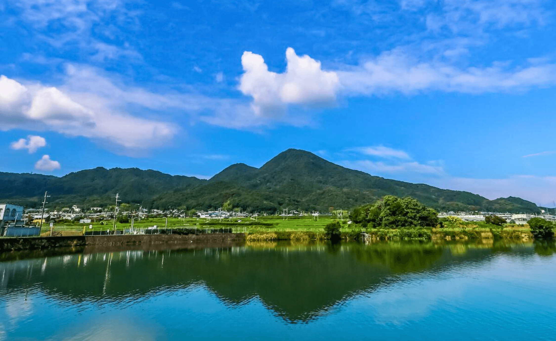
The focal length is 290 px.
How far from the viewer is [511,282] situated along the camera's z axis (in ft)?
74.0

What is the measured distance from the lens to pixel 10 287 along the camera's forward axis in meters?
20.3

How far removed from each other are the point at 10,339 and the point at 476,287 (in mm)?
27557

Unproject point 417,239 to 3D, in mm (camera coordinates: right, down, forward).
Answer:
(27828, 13656, 57750)

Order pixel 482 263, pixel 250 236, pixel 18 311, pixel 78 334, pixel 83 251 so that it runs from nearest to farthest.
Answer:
pixel 78 334, pixel 18 311, pixel 482 263, pixel 83 251, pixel 250 236

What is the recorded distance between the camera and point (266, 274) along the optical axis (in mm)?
26172

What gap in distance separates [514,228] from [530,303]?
59.3m

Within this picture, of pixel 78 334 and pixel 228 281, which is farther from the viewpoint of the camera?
pixel 228 281

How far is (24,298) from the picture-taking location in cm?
1802

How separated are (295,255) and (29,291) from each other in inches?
1054

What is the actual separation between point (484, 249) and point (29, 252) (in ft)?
199

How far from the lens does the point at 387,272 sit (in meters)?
27.0

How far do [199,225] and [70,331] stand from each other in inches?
2198

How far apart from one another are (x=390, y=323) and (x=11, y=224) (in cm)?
5339

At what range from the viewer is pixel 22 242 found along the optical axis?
3712cm

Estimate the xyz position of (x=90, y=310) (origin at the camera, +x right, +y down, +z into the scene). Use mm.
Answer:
(-10409, 7767, 16062)

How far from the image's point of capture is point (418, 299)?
18641mm

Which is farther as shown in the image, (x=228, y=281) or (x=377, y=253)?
(x=377, y=253)

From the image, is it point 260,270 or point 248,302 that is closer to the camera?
point 248,302

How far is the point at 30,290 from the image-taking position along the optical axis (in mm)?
19672

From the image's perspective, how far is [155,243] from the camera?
1889 inches

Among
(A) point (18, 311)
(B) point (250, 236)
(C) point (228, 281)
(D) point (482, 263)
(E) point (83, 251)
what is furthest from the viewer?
(B) point (250, 236)

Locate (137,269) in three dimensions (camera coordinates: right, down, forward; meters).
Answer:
(-13.47, 9.52, 27.75)
